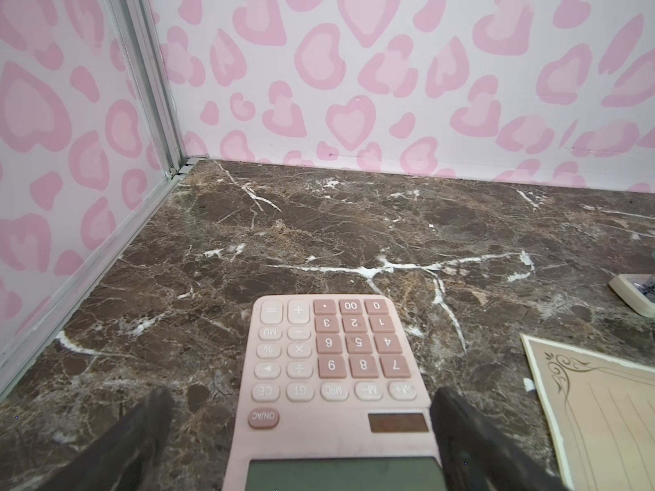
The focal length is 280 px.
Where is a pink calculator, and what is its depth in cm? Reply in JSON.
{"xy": [333, 422], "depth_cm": 15.8}
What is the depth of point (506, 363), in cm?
21.1
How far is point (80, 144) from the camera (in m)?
0.321
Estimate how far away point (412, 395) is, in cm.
17.0
